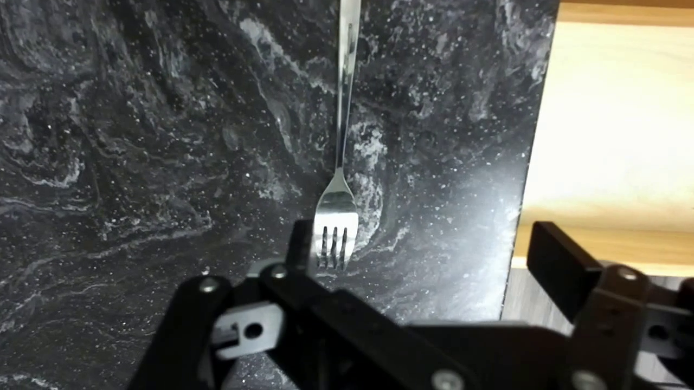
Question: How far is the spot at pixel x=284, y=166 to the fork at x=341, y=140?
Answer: 4.0 centimeters

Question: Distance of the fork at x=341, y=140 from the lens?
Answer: 24.6 centimeters

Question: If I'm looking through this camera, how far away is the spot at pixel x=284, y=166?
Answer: 25.3 centimeters

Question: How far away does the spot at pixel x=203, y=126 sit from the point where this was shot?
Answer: 24.7 centimeters

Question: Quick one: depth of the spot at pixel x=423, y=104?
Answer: 24.1 centimeters

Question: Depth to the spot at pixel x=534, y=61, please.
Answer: 23.2 centimeters

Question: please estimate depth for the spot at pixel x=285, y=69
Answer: 23.6 centimeters

